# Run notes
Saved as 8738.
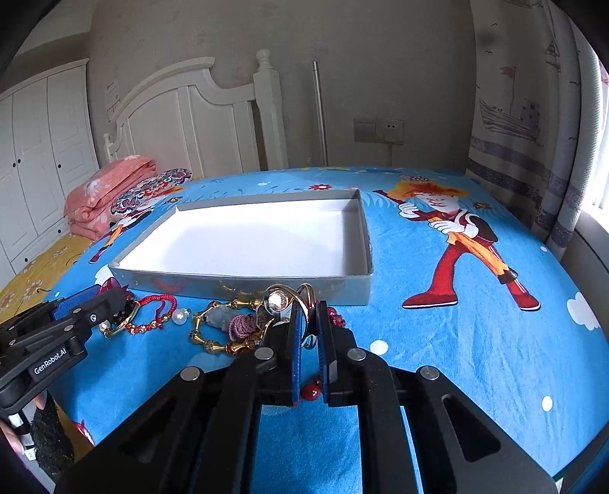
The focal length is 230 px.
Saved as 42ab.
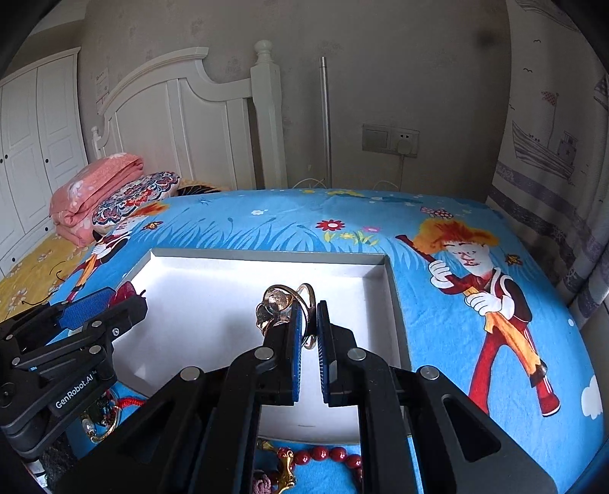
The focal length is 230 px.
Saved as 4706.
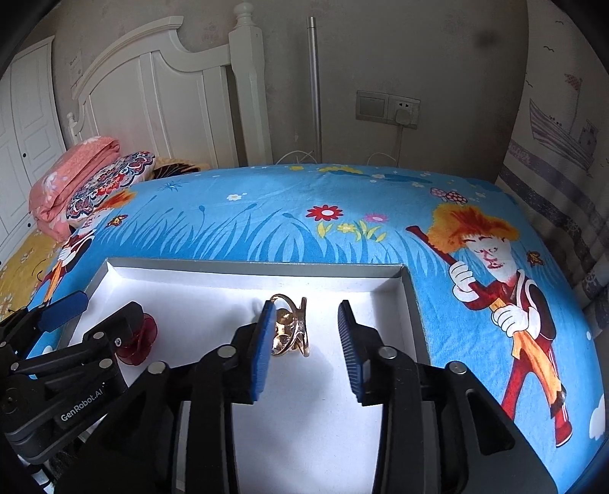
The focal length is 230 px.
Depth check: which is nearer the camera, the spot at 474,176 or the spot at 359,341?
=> Depth-wise, of the spot at 474,176 and the spot at 359,341, the nearer is the spot at 359,341.
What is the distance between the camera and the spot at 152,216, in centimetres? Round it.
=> The distance from the camera to the spot at 152,216 comes out to 29 cm.
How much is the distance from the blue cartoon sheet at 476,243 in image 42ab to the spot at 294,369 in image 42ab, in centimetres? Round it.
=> The 3D distance between the blue cartoon sheet at 476,243 in image 42ab and the spot at 294,369 in image 42ab comes to 34 cm.
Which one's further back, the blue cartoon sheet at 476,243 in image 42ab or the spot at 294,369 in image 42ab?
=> When the blue cartoon sheet at 476,243 in image 42ab and the spot at 294,369 in image 42ab are compared by camera distance, the farther is the blue cartoon sheet at 476,243 in image 42ab.
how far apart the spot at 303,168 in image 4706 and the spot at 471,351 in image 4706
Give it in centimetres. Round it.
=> As the crow flies, the spot at 303,168 in image 4706 to the spot at 471,351 in image 4706 is 33 cm.
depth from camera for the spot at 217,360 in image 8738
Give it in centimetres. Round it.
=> Looking through the camera, the spot at 217,360 in image 8738 is about 15 cm away.
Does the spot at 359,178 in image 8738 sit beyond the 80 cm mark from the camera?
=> No.
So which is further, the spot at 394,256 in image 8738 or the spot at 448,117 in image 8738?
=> Comparing the spot at 394,256 in image 8738 with the spot at 448,117 in image 8738, the object at greater depth is the spot at 448,117 in image 8738.
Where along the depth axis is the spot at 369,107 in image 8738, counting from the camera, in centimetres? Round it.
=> In camera coordinates, the spot at 369,107 in image 8738 has a depth of 67 cm.
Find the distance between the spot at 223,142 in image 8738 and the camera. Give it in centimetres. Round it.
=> The image puts the spot at 223,142 in image 8738 at a depth of 89 cm.
